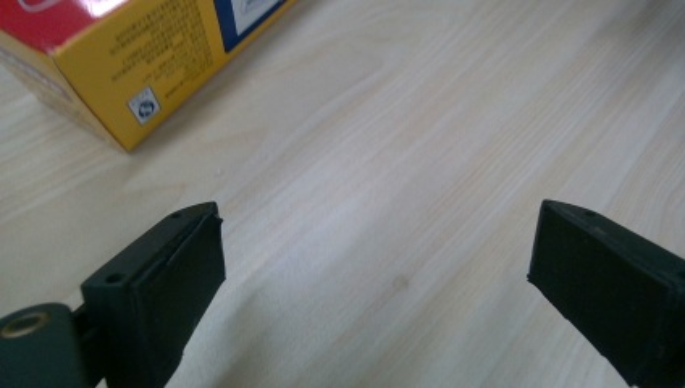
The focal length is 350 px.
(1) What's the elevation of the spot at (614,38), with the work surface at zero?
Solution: 0 millimetres
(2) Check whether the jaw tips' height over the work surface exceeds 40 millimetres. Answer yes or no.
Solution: no
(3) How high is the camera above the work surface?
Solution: 128 millimetres
